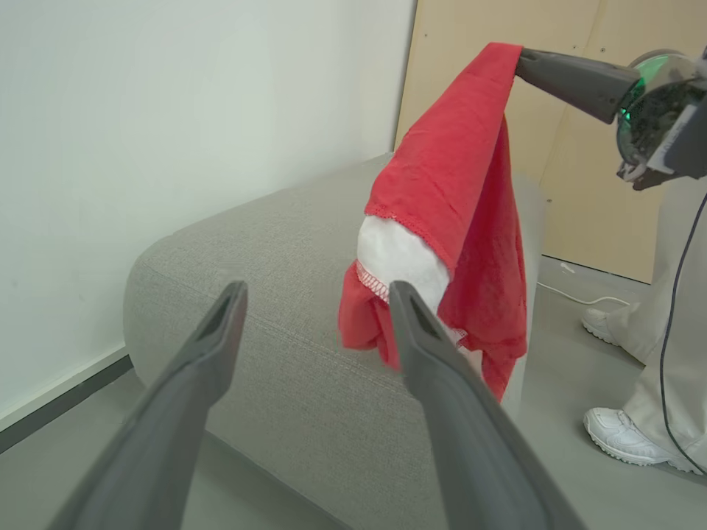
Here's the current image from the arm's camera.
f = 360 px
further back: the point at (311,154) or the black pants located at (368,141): black pants not found
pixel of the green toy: no green toy in this image
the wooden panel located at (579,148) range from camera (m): 1.414
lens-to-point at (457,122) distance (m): 0.218
